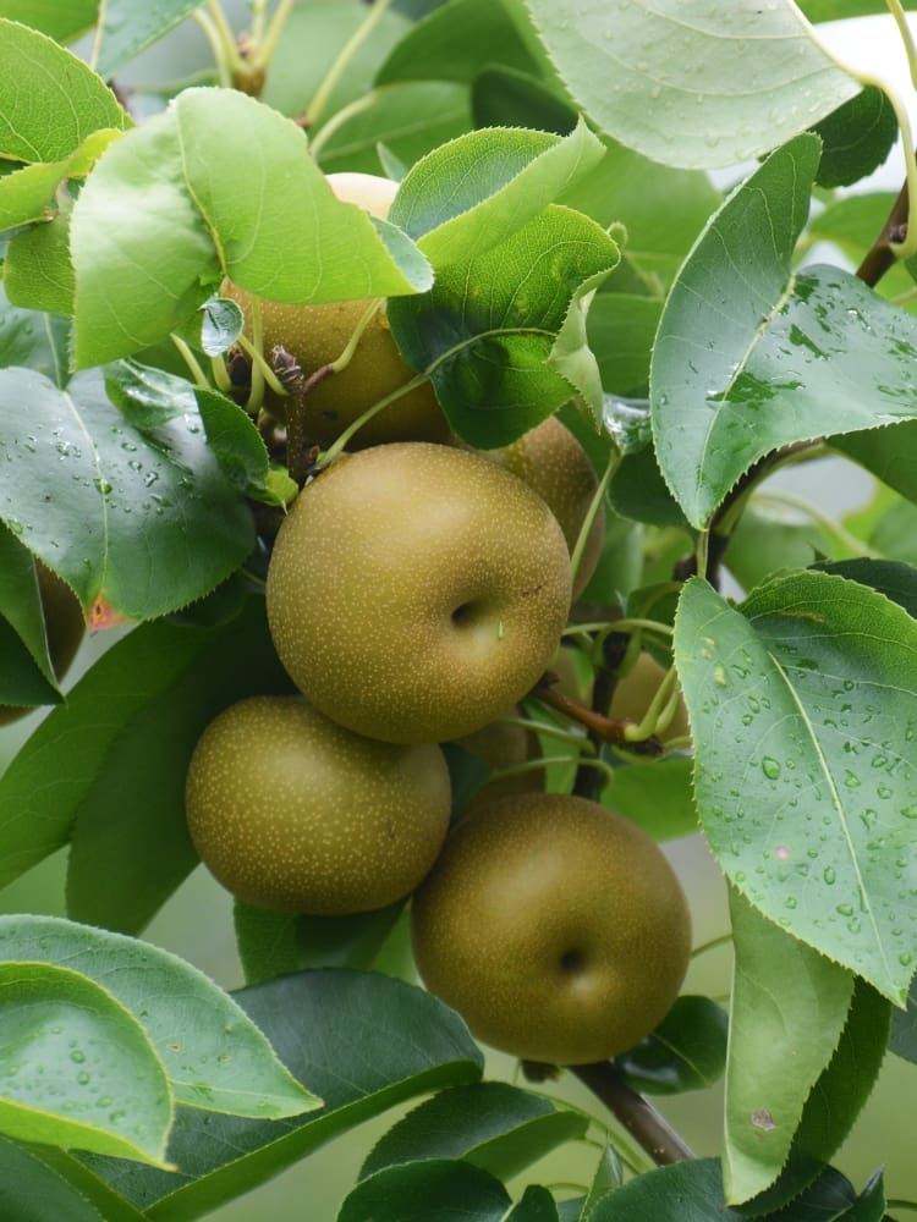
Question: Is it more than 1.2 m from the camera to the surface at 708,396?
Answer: No

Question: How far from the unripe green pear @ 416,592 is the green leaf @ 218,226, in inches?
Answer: 4.2 in

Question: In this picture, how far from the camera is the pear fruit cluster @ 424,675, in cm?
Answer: 60.4 cm

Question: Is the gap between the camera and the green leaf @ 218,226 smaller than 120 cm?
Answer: Yes

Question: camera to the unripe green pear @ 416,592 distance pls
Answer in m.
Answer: 0.600 m

